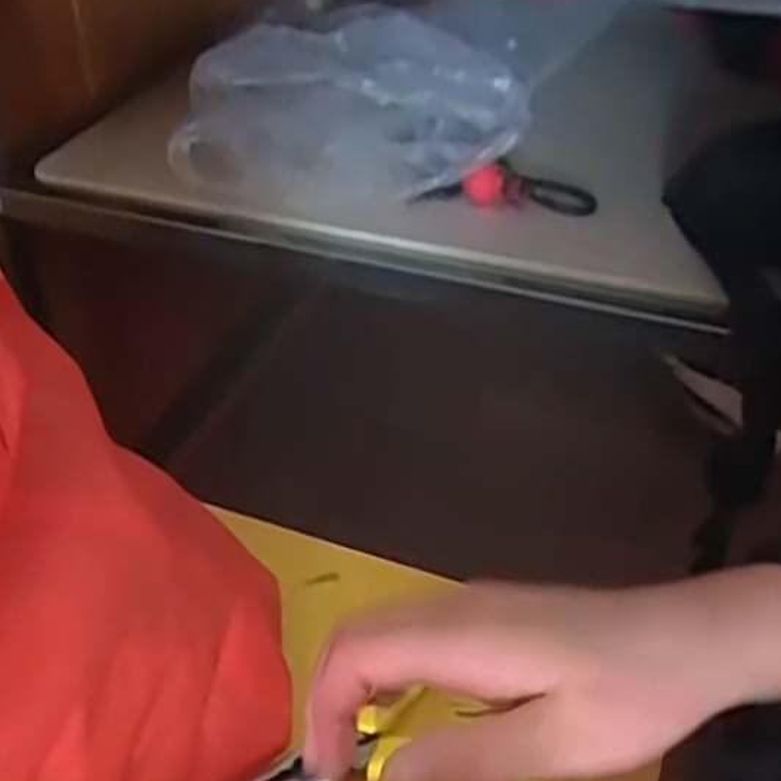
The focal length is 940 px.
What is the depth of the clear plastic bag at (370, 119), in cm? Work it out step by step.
Endpoints: (172, 135), (528, 123)
True span ≈ 24.8 cm
Apparent span = √((528 − 172)² + (135 − 123)²) = 356 px
Depth = focal length × true span ÷ apparent span = 940 × 24.8 ÷ 356 = 65.5 cm
